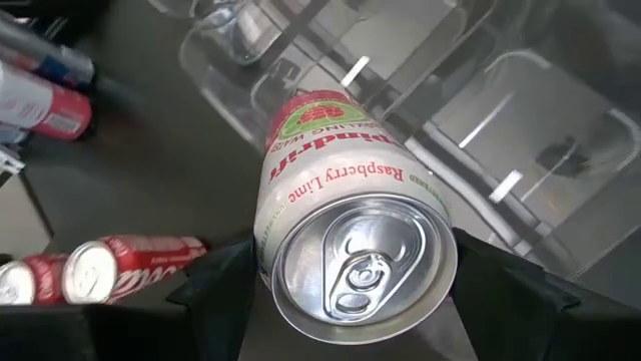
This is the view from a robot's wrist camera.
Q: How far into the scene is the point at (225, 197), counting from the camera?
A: 37.8 centimetres.
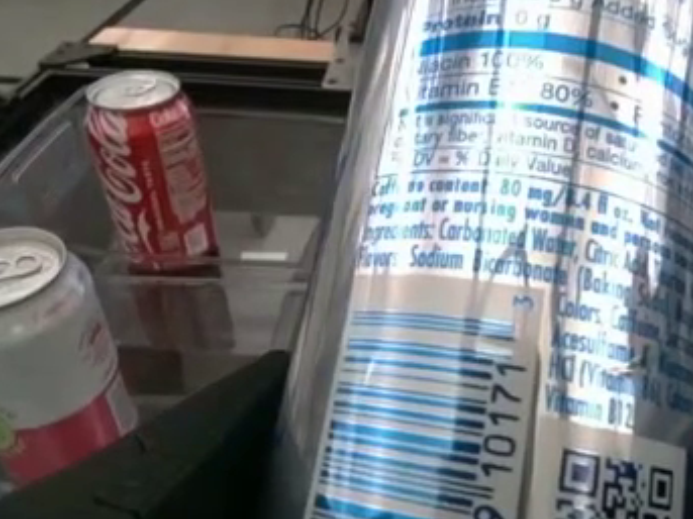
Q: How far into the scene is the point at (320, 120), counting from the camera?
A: 64.3 centimetres.
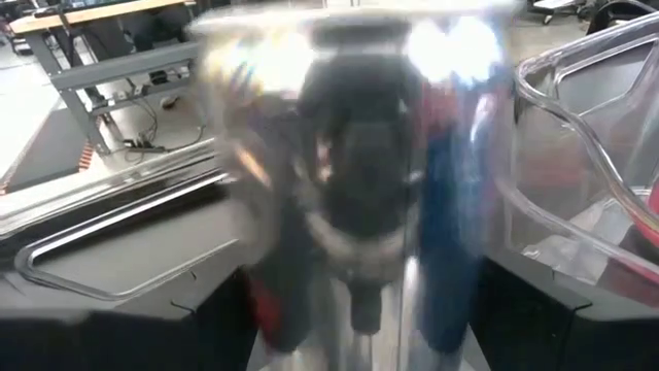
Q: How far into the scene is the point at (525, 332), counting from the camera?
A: 7.1 centimetres.
